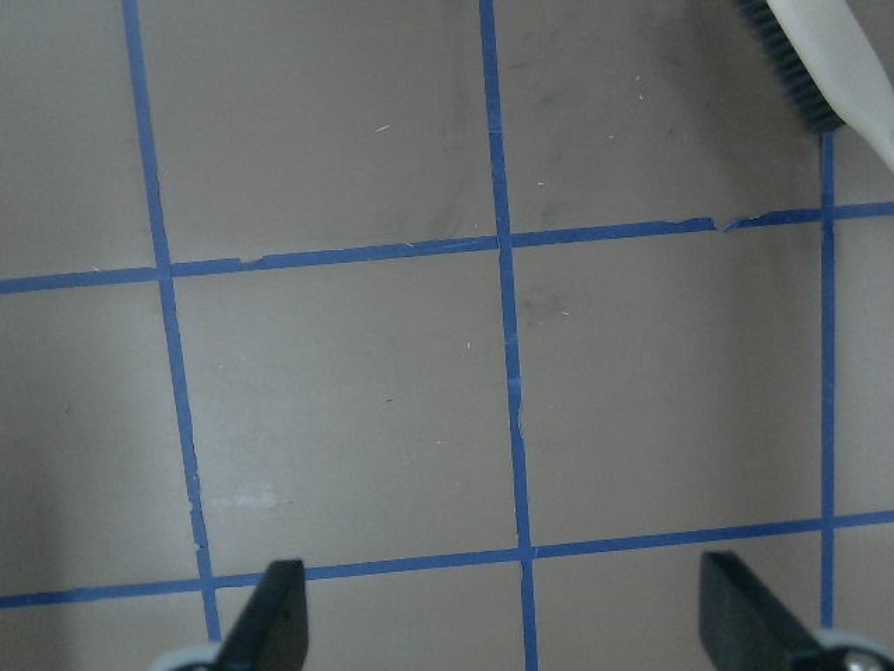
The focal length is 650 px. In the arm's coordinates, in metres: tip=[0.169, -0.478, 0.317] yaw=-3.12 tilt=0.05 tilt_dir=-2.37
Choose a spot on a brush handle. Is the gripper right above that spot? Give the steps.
Brush handle: pixel (833, 48)
Going straight down, the gripper lands at: (453, 386)
Error right in the image: about 0.241 m
Error up in the image: about 0.217 m
Image right, in the arm's axes = (cos(yaw), sin(yaw)) = (cos(-3.12), sin(-3.12)) = (-1.000, -0.022)
Image up, in the arm's axes = (-sin(yaw), cos(yaw)) = (0.022, -1.000)
Move = error right * image right + error up * image up = 0.241 * (-1.000, -0.022) + 0.217 * (0.022, -1.000) = (-0.236, -0.222) m
Goal = tip + move = (0.169, -0.478) + (-0.236, -0.222) = (-0.067, -0.700) m
Length of the move = sqrt((-0.236)^2 + (-0.222)^2) = 0.324 m
Lined up (within 0.02 m)? 0.324 >= 0.02, so no
